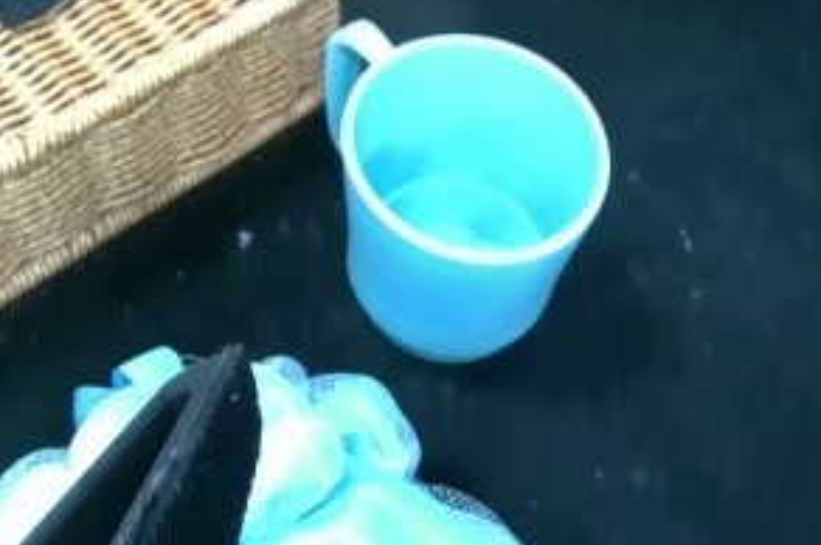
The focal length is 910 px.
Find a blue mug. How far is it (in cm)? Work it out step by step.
Location: (465, 122)
Edge pixels: (468, 37), (468, 358)
Apparent span = 358 - 37 = 321 px
Actual span ≈ 10.5 cm
Distance from the camera = focal length · actual span / apparent span = 910 · 10.5 / 321 = 29.8 cm
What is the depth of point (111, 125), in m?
0.287
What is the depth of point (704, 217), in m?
0.383
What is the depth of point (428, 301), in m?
0.284
